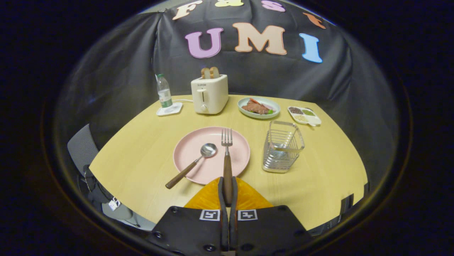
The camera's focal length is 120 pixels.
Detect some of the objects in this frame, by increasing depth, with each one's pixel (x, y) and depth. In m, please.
metal wire basket: [284, 142]; 0.309 m
spoon with wooden handle: [208, 150]; 0.317 m
pink plate: [187, 150]; 0.325 m
white toaster: [210, 96]; 0.439 m
white divided dish: [314, 120]; 0.441 m
plastic water bottle: [163, 88]; 0.456 m
meat: [252, 106]; 0.496 m
white divided dish: [269, 104]; 0.574 m
white coaster: [176, 107]; 0.577 m

